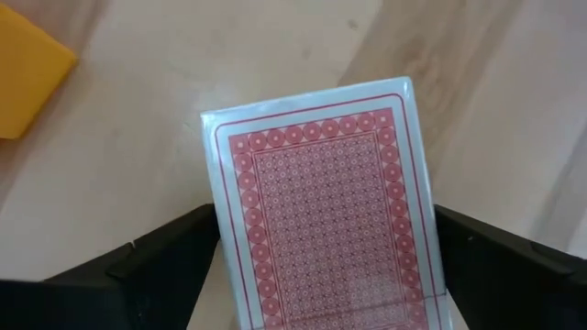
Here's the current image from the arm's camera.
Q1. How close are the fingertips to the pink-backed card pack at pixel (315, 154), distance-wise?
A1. approx. 33 millimeters

